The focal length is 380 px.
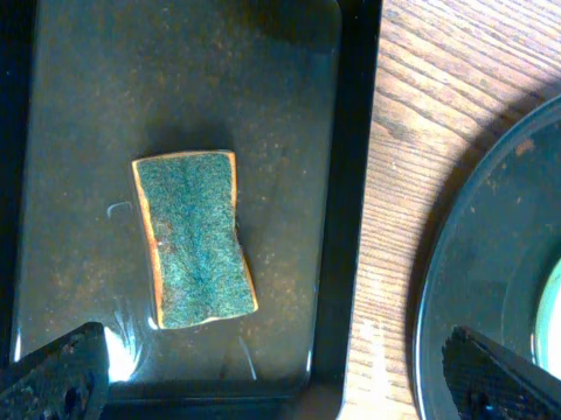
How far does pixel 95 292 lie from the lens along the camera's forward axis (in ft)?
0.701

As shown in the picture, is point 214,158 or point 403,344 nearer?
point 214,158

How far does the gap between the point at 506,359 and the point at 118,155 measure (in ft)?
0.671

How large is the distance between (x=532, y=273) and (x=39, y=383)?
310 mm

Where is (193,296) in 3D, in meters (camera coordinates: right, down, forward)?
(-0.046, 0.046, 0.198)

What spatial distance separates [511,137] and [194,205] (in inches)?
8.42

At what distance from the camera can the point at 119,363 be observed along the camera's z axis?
0.218 m

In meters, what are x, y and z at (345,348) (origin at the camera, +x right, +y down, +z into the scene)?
(0.037, 0.079, 0.215)

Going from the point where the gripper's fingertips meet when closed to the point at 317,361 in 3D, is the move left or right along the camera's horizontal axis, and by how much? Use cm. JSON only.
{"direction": "right", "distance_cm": 2.5}

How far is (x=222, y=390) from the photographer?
0.762ft

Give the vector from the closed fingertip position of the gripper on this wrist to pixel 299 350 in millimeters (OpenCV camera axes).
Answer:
(14, 56, 147)

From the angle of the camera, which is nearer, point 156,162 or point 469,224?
point 156,162

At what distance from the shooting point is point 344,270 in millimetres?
222

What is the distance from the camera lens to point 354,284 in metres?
0.214

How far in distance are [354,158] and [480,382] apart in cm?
15.7

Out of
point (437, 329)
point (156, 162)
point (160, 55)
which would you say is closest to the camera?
point (156, 162)

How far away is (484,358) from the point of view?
79 mm

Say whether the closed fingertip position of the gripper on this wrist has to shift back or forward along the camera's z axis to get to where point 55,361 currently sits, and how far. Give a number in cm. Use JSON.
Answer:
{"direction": "back", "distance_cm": 2.2}

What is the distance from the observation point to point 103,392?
0.094 meters

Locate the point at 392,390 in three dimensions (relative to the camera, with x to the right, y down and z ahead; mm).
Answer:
(76, 124, 259)

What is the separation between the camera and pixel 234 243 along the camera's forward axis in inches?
7.99

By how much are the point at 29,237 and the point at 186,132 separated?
0.340ft

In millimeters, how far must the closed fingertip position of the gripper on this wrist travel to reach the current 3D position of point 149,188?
124

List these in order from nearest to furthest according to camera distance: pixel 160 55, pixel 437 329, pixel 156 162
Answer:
pixel 156 162 → pixel 160 55 → pixel 437 329

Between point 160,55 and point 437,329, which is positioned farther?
point 437,329

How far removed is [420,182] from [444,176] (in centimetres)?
1.9

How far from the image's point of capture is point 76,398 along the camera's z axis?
0.082m
